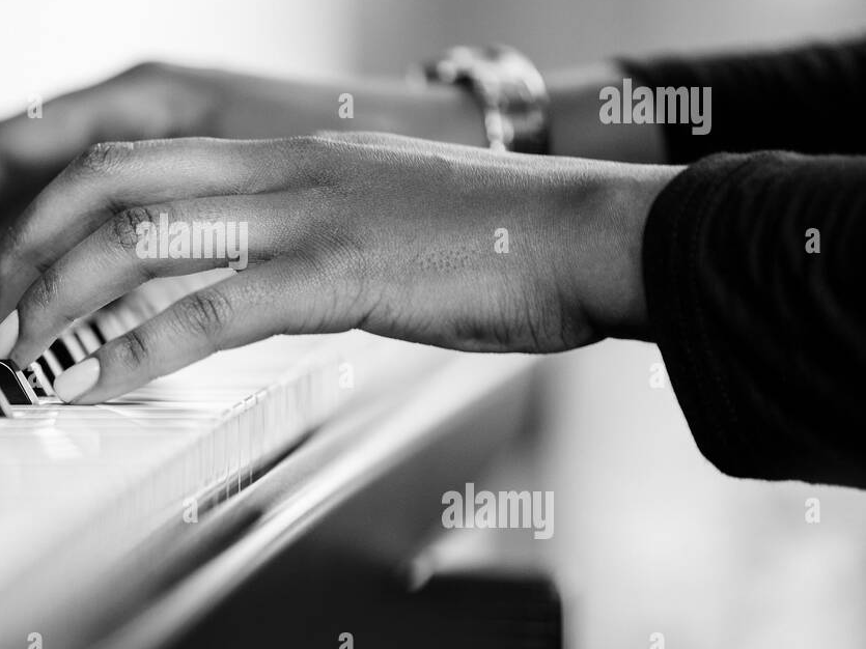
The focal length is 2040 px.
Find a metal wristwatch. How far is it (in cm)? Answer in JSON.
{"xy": [500, 93], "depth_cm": 58.6}
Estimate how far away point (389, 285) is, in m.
0.40
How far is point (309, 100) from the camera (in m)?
0.54
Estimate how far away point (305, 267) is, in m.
0.40
